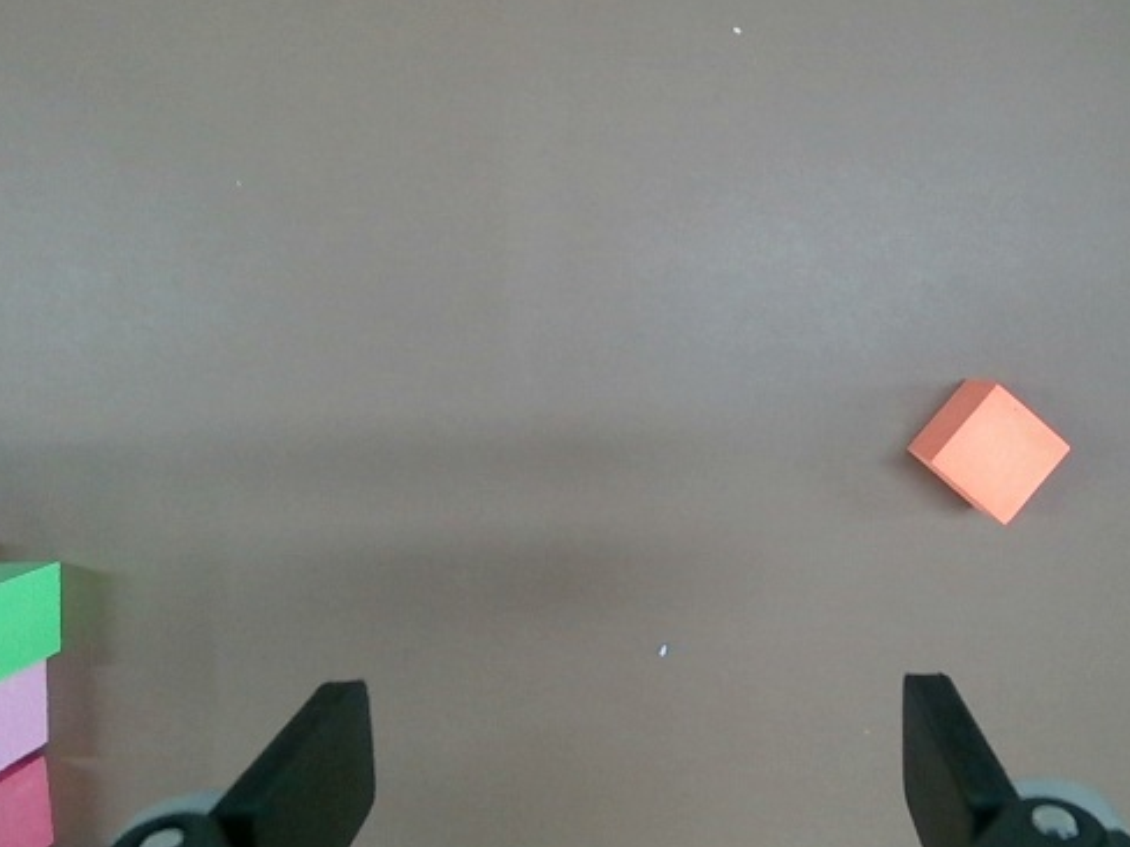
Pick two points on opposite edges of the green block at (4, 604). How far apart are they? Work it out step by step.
Real span ≈ 6.7 cm
Endpoints: (4, 565), (4, 676)
Span in pixels = 676 − 565 = 111 px
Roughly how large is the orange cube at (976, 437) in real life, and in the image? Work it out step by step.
Real span ≈ 7.3 cm
Endpoints: (943, 408), (1036, 488)
Span in pixels = √((1036 − 943)² + (488 − 408)²) = 123 px
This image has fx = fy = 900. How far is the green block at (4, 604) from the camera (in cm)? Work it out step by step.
Depth = focal length × real span ÷ span in pixels = 900 × 6.7 ÷ 111 = 54.3 cm
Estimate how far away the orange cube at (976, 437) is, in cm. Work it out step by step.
Depth = focal length × real span ÷ span in pixels = 900 × 7.3 ÷ 123 = 53.4 cm
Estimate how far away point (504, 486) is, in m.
0.586
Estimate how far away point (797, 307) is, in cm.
58.3
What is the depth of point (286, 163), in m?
0.579
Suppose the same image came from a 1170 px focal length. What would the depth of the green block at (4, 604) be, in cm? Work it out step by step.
Depth = focal length × real span ÷ span in pixels = 1170 × 6.7 ÷ 111 = 70.6 cm
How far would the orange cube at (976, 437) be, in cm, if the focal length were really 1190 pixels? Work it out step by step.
Depth = focal length × real span ÷ span in pixels = 1190 × 7.3 ÷ 123 = 70.6 cm
